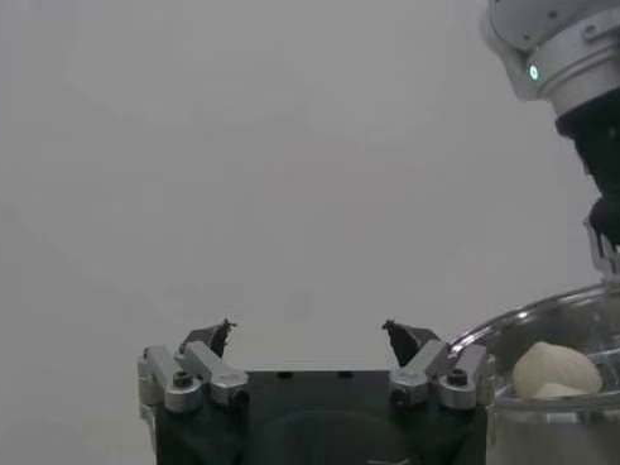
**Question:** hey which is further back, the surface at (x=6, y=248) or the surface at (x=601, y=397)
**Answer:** The surface at (x=6, y=248)

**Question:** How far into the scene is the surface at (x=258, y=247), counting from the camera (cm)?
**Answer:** About 69.0cm

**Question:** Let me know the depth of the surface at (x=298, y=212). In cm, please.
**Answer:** About 71.0cm

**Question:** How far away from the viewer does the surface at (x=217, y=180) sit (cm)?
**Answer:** About 69.0cm

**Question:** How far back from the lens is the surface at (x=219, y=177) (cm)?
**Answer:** About 69.1cm

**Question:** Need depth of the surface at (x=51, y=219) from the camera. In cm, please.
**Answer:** About 63.7cm

